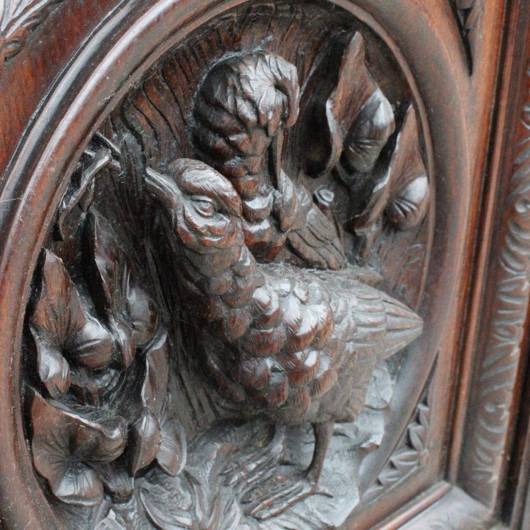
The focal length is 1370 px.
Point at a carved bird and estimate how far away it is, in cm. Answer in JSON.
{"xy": [272, 313], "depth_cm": 70.6}
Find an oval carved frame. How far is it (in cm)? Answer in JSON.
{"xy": [67, 143], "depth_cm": 61.1}
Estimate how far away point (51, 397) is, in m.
0.652
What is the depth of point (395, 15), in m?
0.726
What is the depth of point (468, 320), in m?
0.897
